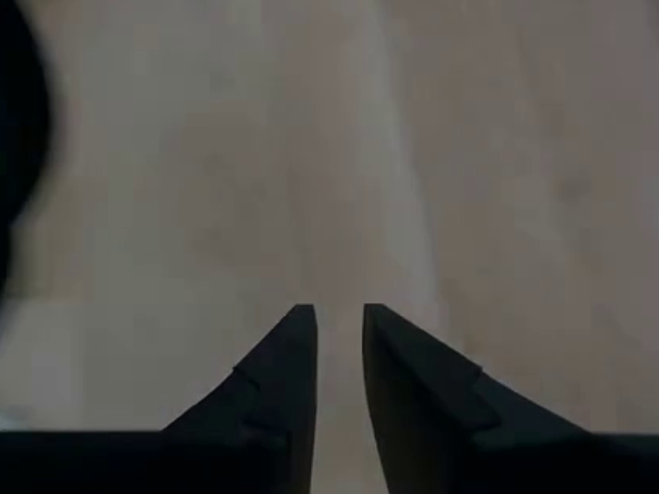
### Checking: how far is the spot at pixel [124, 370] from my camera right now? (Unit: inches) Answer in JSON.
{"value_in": 6.3}

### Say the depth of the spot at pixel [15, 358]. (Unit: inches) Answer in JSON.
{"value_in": 6.6}

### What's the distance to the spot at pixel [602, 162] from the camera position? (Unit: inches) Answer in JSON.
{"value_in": 6.2}

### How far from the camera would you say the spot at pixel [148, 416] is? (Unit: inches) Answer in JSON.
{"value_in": 6.1}

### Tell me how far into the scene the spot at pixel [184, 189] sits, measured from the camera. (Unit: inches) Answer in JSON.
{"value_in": 7.0}

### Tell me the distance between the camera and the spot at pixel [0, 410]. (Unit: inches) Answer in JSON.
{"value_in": 6.4}

